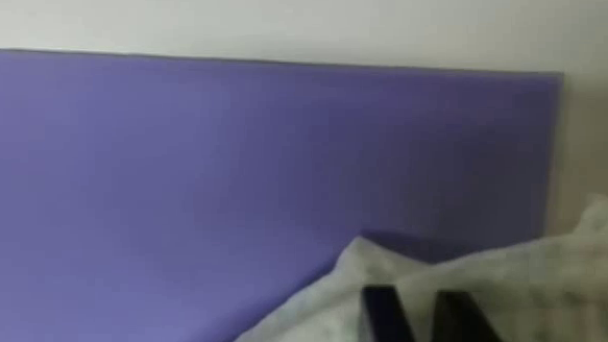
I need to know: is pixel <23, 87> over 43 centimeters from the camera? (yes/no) No
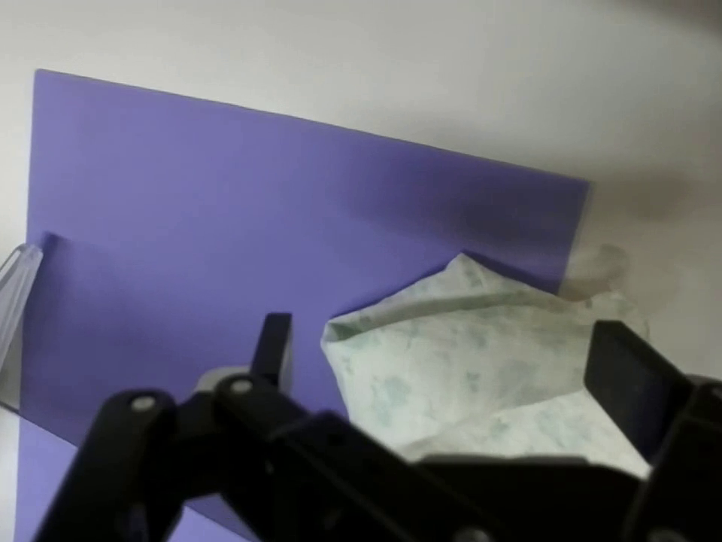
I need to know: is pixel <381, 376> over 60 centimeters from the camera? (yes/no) No
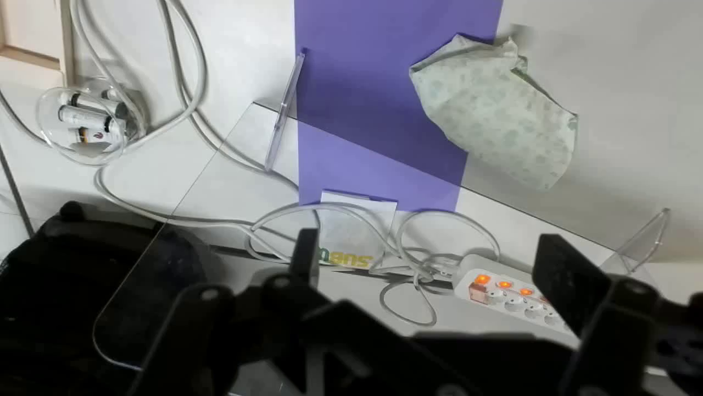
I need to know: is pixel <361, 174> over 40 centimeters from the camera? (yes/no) Yes
